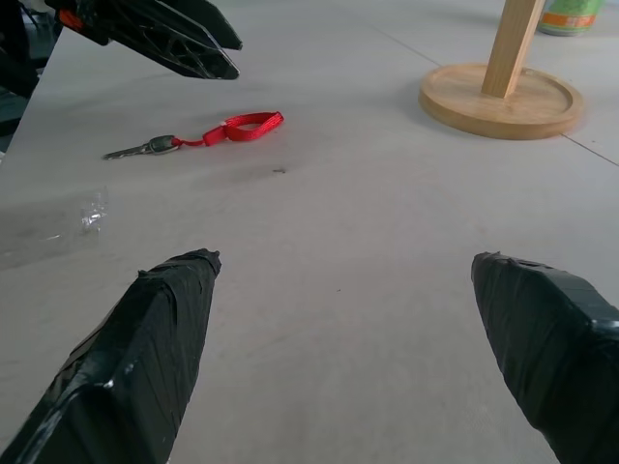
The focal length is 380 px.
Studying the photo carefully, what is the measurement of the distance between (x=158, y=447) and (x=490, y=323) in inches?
3.01

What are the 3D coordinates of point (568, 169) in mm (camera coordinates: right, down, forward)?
(176, -41, 249)

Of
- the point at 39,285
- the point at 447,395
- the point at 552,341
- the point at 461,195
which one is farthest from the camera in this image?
the point at 461,195

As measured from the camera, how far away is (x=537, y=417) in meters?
0.072

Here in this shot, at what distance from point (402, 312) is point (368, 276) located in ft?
0.080

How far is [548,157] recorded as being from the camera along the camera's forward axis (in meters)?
0.261

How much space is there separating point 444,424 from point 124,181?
0.224 m

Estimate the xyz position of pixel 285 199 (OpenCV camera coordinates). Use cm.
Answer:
(-1.0, -1.9, 23.0)

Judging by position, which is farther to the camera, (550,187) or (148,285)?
(550,187)

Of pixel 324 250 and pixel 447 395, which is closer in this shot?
pixel 447 395

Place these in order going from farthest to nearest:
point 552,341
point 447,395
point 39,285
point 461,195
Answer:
1. point 461,195
2. point 39,285
3. point 447,395
4. point 552,341

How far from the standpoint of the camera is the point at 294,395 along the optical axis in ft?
0.464

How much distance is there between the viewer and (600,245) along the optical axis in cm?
19.7

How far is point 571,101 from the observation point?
29.8 cm

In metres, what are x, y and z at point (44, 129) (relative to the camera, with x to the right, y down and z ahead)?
(-0.208, -0.083, 0.303)

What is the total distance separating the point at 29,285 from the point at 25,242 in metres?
0.036

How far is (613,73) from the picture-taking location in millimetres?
371

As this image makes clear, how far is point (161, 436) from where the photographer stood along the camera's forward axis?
0.066m

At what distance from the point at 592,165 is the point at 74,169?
1.150 feet

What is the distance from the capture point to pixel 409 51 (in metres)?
0.428

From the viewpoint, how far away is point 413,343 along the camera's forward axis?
156mm

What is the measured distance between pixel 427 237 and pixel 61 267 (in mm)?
190
